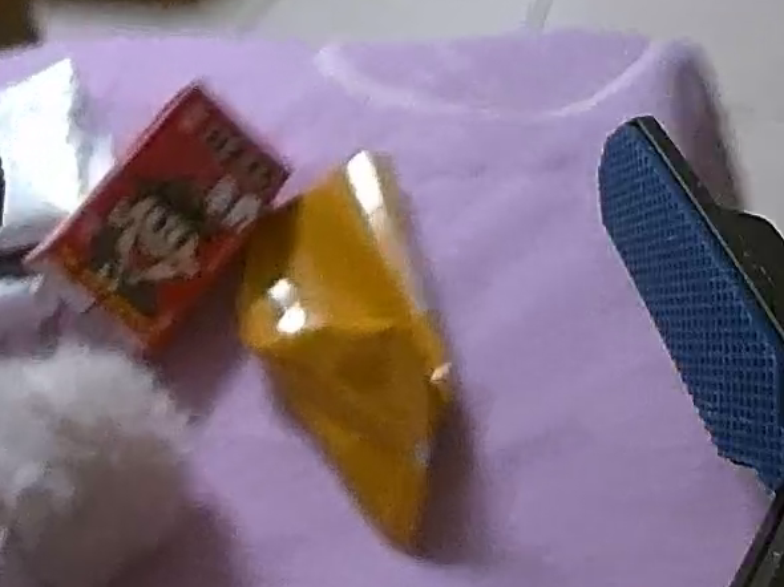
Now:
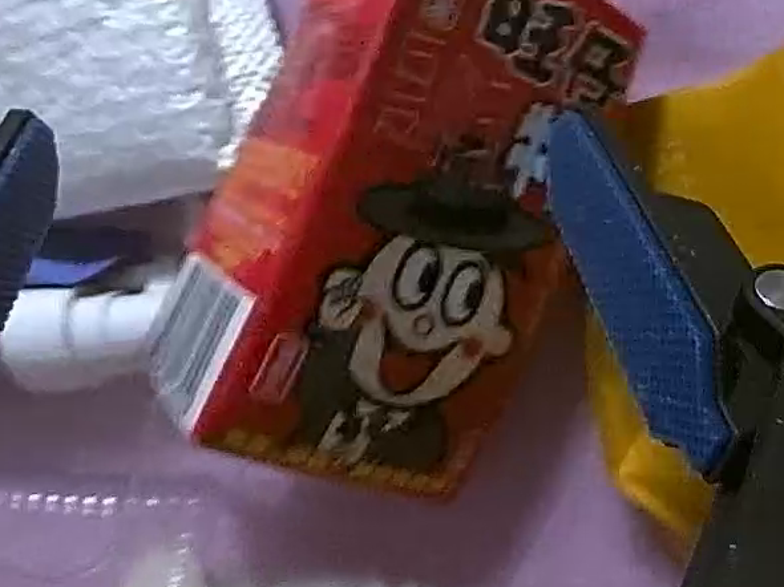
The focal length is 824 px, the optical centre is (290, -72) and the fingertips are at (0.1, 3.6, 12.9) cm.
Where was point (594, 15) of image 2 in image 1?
[265, 148]
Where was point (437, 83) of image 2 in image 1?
[176, 155]
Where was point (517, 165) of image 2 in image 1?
[210, 200]
